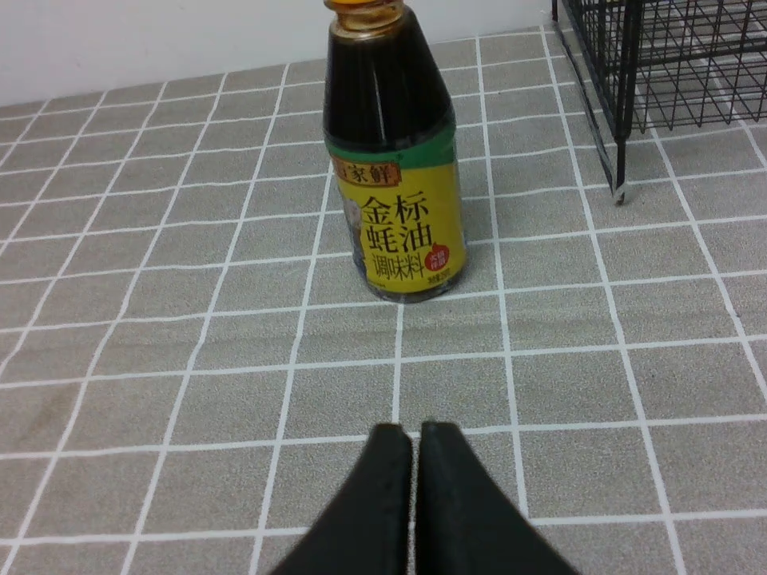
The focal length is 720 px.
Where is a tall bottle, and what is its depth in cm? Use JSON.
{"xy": [389, 113], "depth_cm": 28.1}
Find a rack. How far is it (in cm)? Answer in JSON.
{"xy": [694, 62], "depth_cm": 47.5}
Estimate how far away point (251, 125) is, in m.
0.495
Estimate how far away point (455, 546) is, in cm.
7.6
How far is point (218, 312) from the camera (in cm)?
35.8
